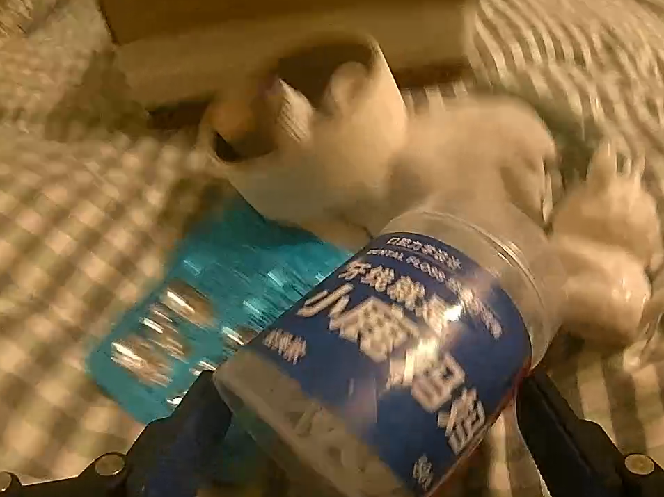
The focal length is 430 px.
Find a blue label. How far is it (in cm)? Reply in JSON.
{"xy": [410, 342], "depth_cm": 8.0}
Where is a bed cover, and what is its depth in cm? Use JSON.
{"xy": [12, 201], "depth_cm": 13.3}
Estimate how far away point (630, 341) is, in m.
0.13
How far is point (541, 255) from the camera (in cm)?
10.2
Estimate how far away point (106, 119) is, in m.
0.24
